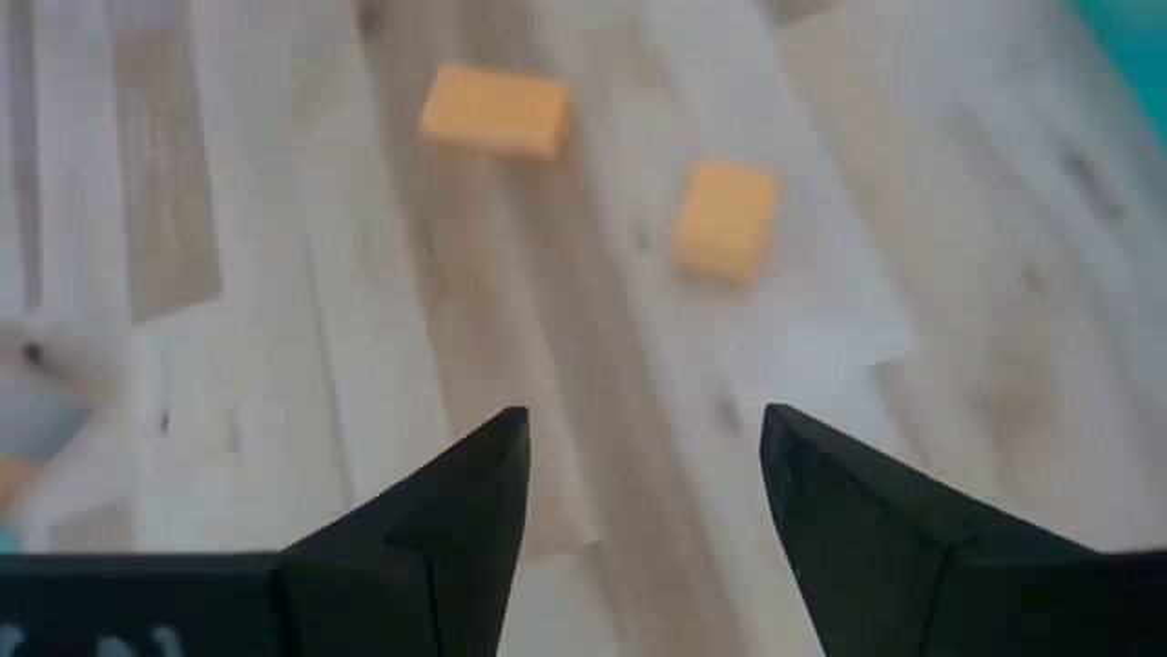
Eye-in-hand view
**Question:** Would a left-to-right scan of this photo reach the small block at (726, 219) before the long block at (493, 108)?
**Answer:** no

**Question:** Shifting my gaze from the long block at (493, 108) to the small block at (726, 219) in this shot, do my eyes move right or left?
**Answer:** right

